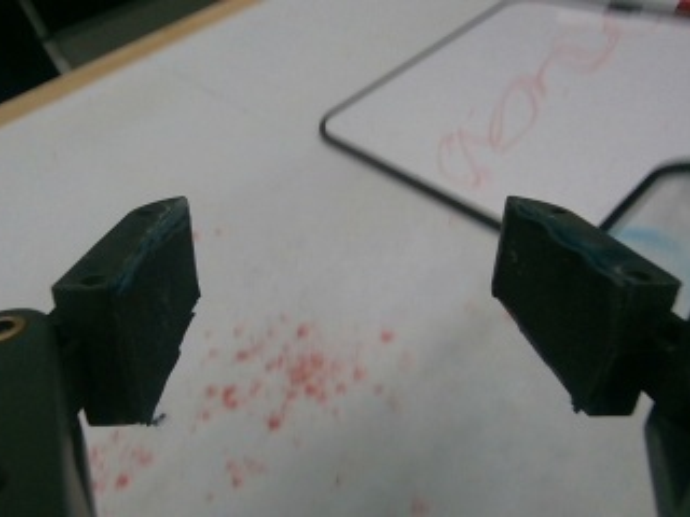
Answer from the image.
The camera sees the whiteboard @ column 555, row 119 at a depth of twenty-three centimetres.
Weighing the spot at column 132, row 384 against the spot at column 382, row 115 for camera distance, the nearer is the spot at column 132, row 384.
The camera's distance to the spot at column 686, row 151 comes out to twenty-one centimetres.
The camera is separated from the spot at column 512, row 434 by fourteen centimetres.
